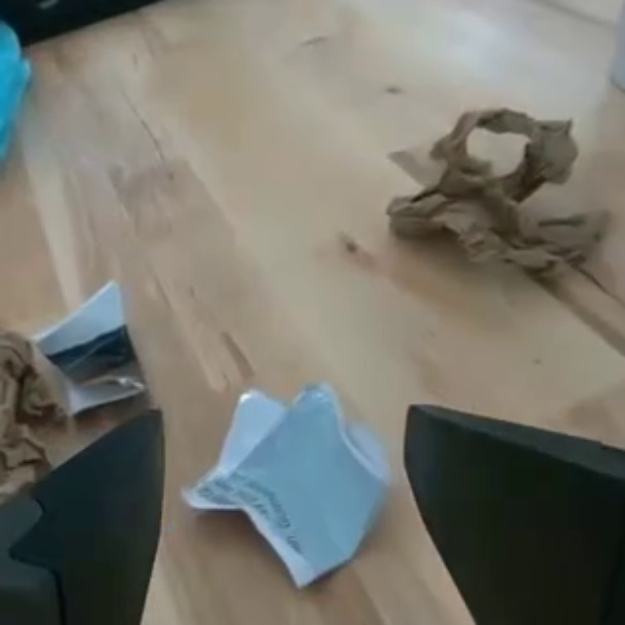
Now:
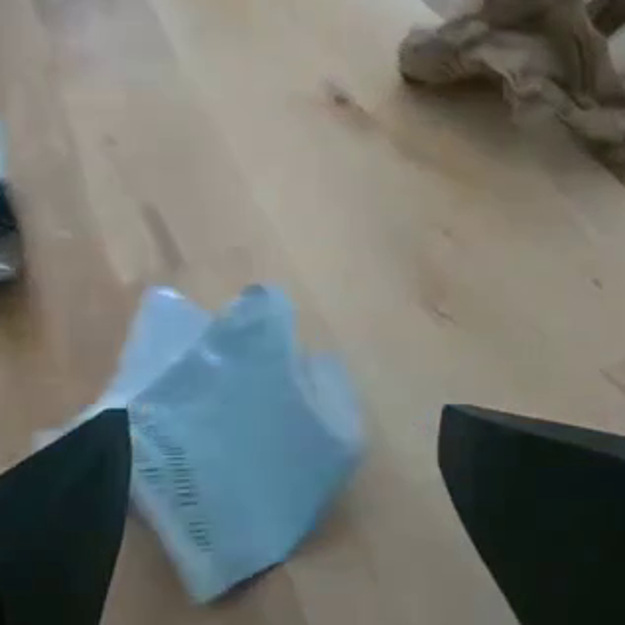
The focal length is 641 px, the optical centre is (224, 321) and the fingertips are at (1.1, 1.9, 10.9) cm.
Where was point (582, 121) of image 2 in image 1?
[515, 257]
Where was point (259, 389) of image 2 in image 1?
[321, 451]
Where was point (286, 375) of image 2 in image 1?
[340, 441]
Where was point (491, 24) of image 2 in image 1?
[447, 195]
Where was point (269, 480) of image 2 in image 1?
[335, 506]
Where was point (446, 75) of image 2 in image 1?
[422, 231]
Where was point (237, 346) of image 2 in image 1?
[304, 425]
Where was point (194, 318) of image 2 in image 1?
[275, 407]
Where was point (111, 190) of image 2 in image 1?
[197, 325]
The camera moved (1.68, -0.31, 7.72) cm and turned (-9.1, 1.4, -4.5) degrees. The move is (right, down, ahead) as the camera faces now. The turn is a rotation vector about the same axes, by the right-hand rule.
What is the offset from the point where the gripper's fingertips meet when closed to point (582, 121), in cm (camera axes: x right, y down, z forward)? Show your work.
Same point in image 1: (515, 257)
Lens distortion: small
With the camera's turn undone = (515, 257) rotated by (9.1, -1.4, 4.5) degrees = (512, 176)
Parallax in x = 512 - 582 = -70 px
Pixels from centre = 512 - 224 = 288 px
Depth = (focal length * move right - pixels from centre * move ahead) / parallax = (641 * 1.68 - 288 * 7.72) / (-70) = (1076.88 - 2223.36) / (-70) = -1146.48 / (-70) = 16.4 cm
Right of the camera = (x - centre x) * depth / focal length = (582 - 224) * 16.4 / 641 = 9.2 cm
Down from the camera = (y - centre y) * depth / focal length = (121 - 321) * 16.4 / 641 = -5.1 cm
From the fingertips = (right, down, depth) - fingertips = (9.2, -5.1, 16.4) - (1.1, 1.9, 10.9) = (8.1, -7.0, 5.5) cm
Between the fingers? no
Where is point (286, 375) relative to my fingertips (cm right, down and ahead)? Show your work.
Same point in image 1: (340, 441)
Lens distortion: small
With the camera's turn undone = (340, 441) rotated by (9.1, -1.4, 4.5) degrees = (316, 346)
Parallax in x = 316 - 286 = 30 px
Pixels from centre = 316 - 224 = 92 px
Depth = (focal length * move right - pixels from centre * move ahead) / parallax = (641 * 1.68 - 92 * 7.72) / 30 = (1076.88 - 710.24) / 30 = 366.64 / 30 = 12.2 cm
Right of the camera = (x - centre x) * depth / focal length = (286 - 224) * 12.2 / 641 = 1.2 cm
Down from the camera = (y - centre y) * depth / focal length = (375 - 321) * 12.2 / 641 = 1.0 cm
From the fingertips = (right, down, depth) - fingertips = (1.2, 1.0, 12.2) - (1.1, 1.9, 10.9) = (0.1, -0.9, 1.3) cm
Between the fingers? no
